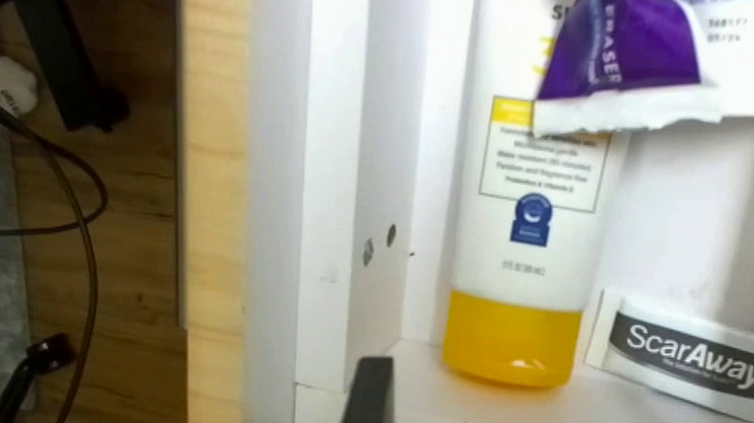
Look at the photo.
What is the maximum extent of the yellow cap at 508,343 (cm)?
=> 4.3 cm
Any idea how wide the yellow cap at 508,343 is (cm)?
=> 2.6 cm
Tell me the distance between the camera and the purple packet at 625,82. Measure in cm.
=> 20.2 cm
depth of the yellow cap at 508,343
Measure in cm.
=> 24.3 cm
